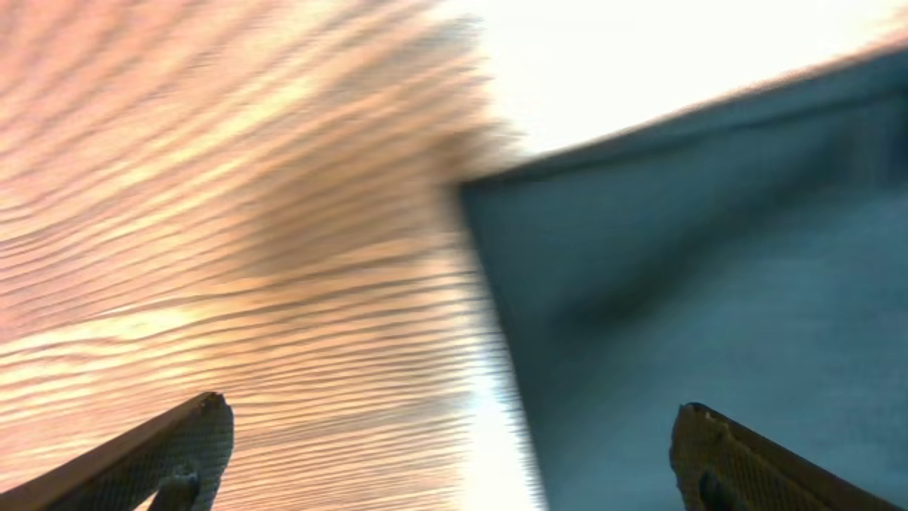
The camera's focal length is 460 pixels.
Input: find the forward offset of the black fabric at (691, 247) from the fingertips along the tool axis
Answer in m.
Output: 0.087 m
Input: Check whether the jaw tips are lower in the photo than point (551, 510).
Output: No
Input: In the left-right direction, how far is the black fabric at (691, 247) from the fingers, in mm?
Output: Right by 90 mm
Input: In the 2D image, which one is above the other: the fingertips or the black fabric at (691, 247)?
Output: The black fabric at (691, 247)
